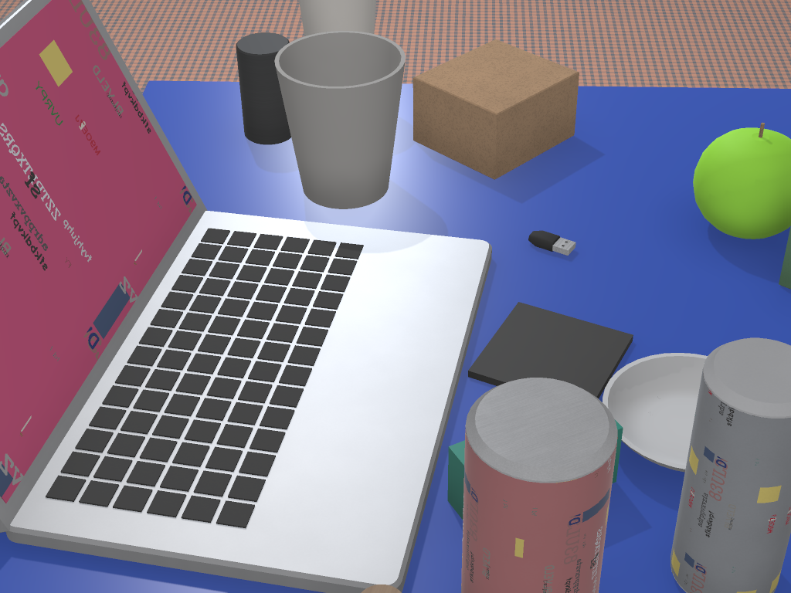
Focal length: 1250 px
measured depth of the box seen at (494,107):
91.2 cm
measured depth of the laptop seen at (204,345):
76.2 cm
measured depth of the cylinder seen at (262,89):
95.6 cm
